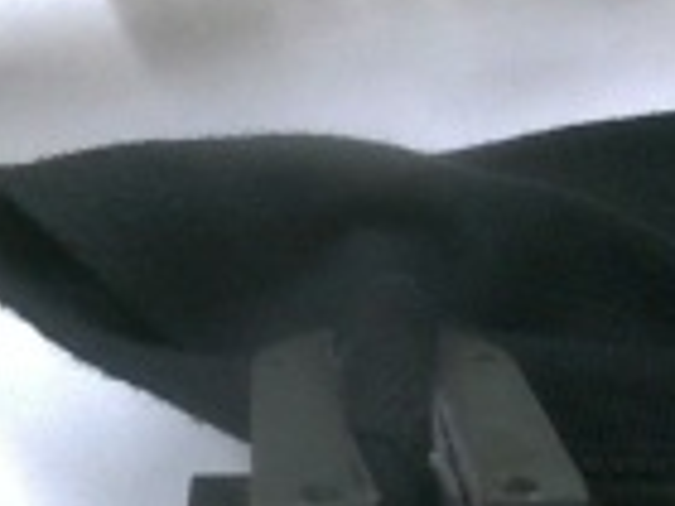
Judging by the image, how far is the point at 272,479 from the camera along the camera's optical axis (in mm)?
82

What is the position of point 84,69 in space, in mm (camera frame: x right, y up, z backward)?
(-54, 38, -224)

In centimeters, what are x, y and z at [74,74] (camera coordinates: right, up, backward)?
(-5.6, 3.7, -22.3)

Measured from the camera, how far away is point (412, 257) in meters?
0.14

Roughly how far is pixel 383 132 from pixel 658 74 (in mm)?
53

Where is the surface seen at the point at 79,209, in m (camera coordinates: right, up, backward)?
(-0.033, 0.005, -0.133)

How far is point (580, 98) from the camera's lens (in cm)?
20.3

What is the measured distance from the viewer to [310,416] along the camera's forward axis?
93 mm

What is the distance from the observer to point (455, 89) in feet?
0.68

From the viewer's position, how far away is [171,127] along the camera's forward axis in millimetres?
208

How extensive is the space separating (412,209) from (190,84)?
0.304 feet

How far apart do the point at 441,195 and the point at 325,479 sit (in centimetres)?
6.3

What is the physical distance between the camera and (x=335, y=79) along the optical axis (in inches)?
8.41

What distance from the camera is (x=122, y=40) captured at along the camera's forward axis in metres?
0.23

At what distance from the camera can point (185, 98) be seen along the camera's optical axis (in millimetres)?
214
